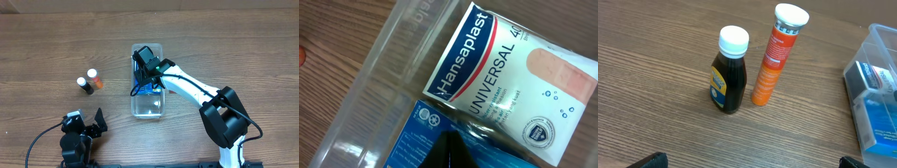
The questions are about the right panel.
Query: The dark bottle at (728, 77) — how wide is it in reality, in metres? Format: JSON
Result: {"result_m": 0.040}
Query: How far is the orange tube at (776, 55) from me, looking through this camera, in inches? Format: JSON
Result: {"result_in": 7.9}
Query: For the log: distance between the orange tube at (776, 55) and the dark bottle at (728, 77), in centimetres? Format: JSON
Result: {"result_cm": 5.9}
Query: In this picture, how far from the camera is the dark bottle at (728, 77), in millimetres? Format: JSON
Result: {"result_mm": 201}
